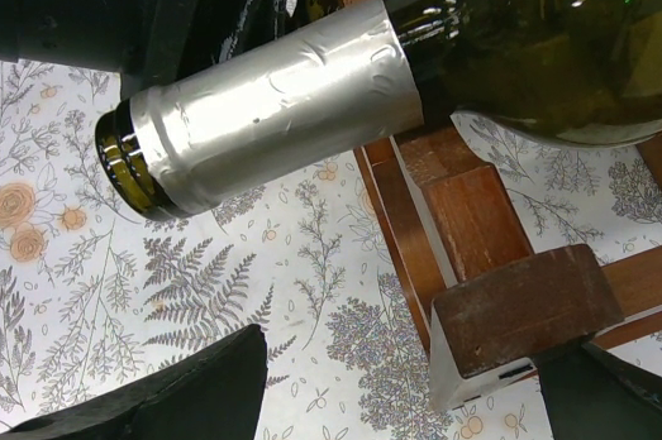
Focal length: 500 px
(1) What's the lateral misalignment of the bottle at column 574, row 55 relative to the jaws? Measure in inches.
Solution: Right: 1.4 inches
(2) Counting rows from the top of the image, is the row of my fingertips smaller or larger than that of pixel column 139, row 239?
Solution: Larger
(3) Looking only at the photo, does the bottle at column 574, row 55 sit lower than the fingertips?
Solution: No
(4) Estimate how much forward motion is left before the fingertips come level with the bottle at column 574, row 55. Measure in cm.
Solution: Approximately 1.3 centimeters
